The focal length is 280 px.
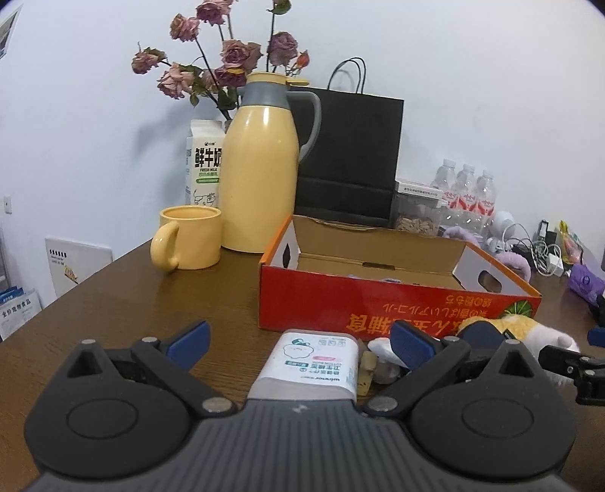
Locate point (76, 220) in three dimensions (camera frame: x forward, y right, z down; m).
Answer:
(0.769, -0.797, -0.114)

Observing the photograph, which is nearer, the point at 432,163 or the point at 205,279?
the point at 205,279

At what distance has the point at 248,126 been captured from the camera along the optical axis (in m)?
0.41

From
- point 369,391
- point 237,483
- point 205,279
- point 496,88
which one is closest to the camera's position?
point 237,483

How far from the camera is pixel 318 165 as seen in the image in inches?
22.59

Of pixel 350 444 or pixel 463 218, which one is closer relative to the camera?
pixel 350 444

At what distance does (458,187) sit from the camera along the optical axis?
62.8 centimetres

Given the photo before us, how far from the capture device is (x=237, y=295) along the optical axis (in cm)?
33.5

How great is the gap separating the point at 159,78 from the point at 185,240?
590 millimetres

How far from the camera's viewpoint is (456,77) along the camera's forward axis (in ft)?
1.83

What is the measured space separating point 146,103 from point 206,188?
40.2cm

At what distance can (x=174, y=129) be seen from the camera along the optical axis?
661 mm

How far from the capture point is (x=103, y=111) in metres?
0.65

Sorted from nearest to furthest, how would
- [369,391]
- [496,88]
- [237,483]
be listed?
[237,483] < [369,391] < [496,88]

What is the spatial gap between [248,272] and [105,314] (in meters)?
0.21

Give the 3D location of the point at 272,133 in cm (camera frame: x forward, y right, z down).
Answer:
(42.1, -4.5, -19.0)

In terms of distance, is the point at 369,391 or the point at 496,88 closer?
the point at 369,391

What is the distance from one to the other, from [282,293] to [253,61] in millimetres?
436

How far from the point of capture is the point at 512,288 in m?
0.30

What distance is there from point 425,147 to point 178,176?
65.6 centimetres

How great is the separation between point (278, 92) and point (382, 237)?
29.9 cm

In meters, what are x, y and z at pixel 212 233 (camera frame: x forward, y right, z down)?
(0.392, -0.127, -0.028)

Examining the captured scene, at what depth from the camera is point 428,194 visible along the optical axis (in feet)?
1.70
